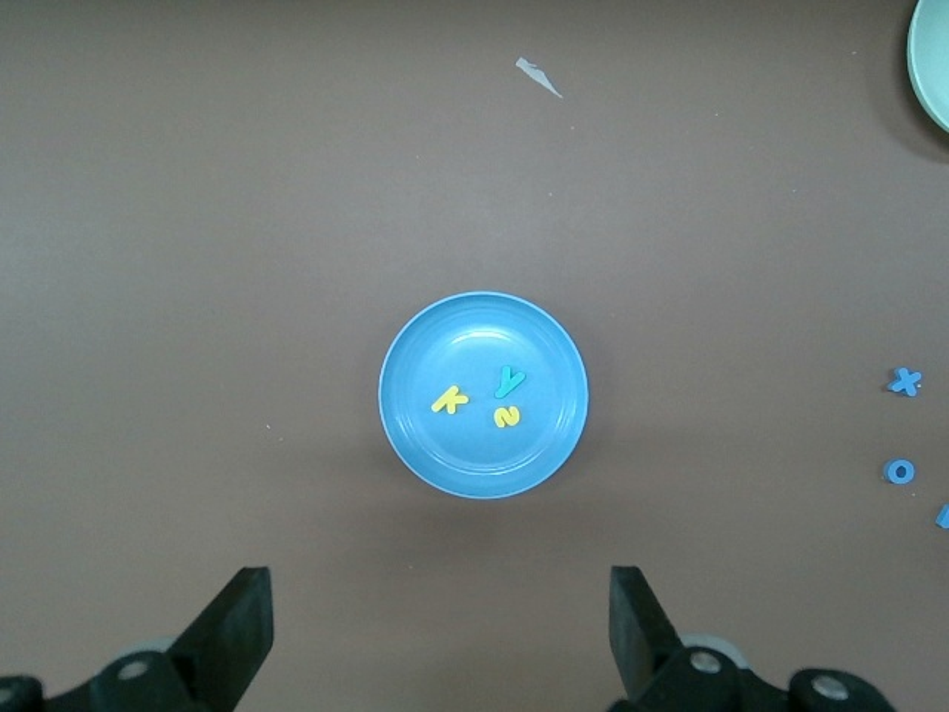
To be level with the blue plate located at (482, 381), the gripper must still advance forty centimetres.
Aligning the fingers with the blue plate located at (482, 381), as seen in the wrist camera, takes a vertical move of one centimetre up.
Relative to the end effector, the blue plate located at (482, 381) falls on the right.
